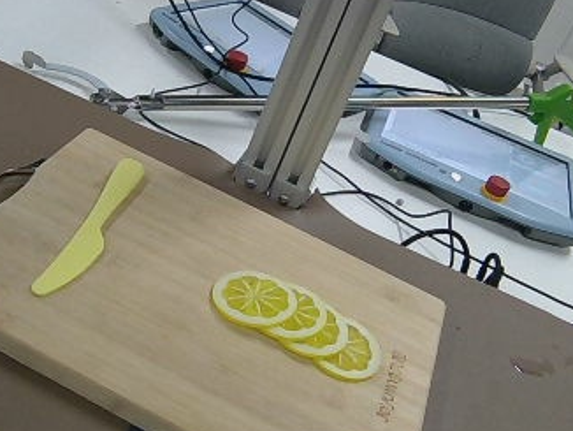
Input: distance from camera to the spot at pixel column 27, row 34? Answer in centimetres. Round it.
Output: 102 cm
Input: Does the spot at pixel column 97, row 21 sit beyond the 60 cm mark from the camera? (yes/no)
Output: yes
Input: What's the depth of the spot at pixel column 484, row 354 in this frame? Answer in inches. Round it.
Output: 26 in
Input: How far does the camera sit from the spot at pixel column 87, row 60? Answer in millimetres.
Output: 1014 mm
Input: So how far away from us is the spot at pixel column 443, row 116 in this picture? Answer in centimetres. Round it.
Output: 118 cm
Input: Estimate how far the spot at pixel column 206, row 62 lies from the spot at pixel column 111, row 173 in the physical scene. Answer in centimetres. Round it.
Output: 47 cm
